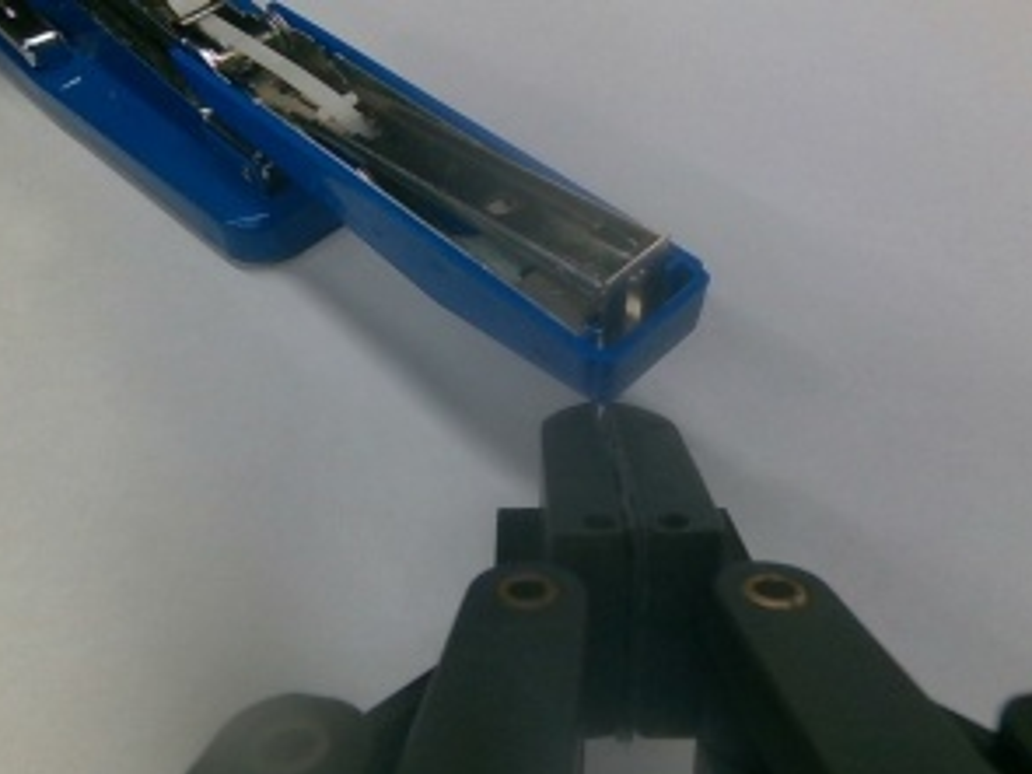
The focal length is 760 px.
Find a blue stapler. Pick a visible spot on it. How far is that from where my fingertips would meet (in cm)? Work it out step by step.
Where the fingertips would meet: pixel (594, 463), depth ~ 11.2 cm
Blue stapler: pixel (274, 134), depth ~ 13.6 cm
Forward = object depth - fingertip depth = 13.6 - 11.2 = 2.4 cm
Right of the fingertips ~ -5.5 cm
Down from the fingertips ~ -5.7 cm
Straight-line distance = sqrt(forward**2 + right**2 + down**2) = sqrt(2.4**2 + (-5.5)**2 + (-5.7)**2) = 8.3 cm
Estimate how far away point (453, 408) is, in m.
0.14
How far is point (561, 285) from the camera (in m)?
0.11
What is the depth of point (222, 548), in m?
0.12
